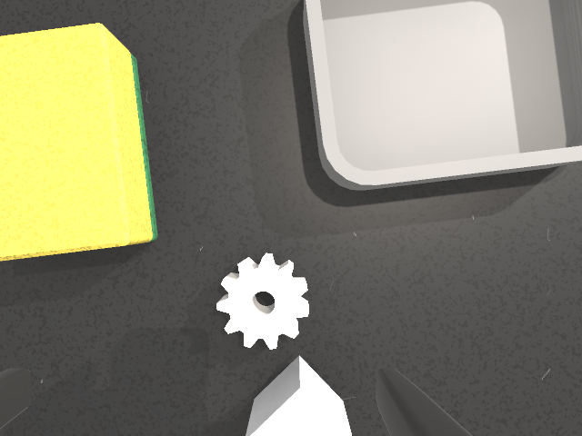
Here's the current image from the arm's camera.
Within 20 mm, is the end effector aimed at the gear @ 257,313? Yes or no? yes
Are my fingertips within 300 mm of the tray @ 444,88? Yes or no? yes
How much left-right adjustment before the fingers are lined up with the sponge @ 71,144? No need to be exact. Should be 83 mm left.
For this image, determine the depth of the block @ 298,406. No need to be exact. It's 155 mm away.
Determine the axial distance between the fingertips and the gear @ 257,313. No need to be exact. Looks like 79 mm.
